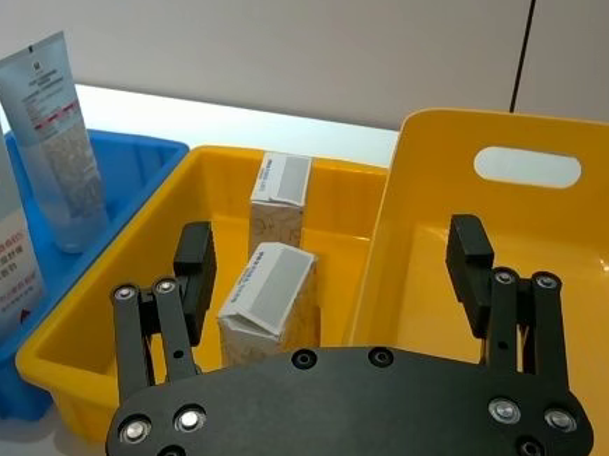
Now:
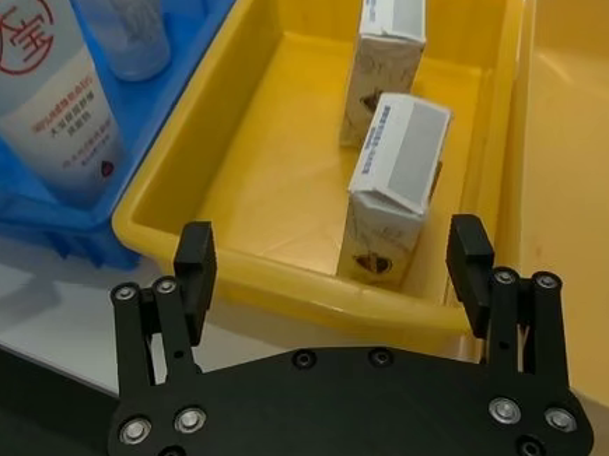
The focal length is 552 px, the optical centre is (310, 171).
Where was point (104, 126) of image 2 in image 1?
[29, 278]
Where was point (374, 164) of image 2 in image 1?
[242, 294]
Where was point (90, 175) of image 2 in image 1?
[8, 322]
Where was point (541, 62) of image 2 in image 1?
[431, 234]
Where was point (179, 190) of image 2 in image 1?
[90, 339]
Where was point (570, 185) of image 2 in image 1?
[455, 337]
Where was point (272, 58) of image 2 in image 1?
hidden
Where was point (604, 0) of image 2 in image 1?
[468, 180]
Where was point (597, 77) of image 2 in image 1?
hidden
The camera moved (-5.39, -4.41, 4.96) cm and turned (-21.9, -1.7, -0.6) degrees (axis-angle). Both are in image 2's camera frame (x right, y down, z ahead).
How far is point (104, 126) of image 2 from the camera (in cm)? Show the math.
Match in image 1: (29, 278)
Lens distortion: small
Without the rotation = (29, 278) rotated by (21.9, 1.7, 0.6) degrees = (49, 62)
Shift in y = 62 − 126 = -64 px
Pixels from centre = 62 − 171 = -109 px
Depth = (focal length × move down − pixels from centre × move ahead) / shift = (552 × (-4.41) − (-109) × 4.96) / (-64) = (-2434.32 − (-540.64)) / (-64) = -1893.68 / (-64) = 29.6 cm
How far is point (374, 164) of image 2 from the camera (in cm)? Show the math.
Match in image 1: (242, 294)
Lens distortion: small
Without the rotation = (242, 294) rotated by (21.9, 1.7, 0.6) degrees = (259, 80)
Shift in x = 259 − 374 = -115 px
Pixels from centre = 259 − 310 = -51 px
Depth = (focal length × move right − pixels from centre × move ahead) / shift = (552 × (-5.39) − (-51) × 4.96) / (-115) = (-2975.28 − (-252.96)) / (-115) = -2722.32 / (-115) = 23.7 cm
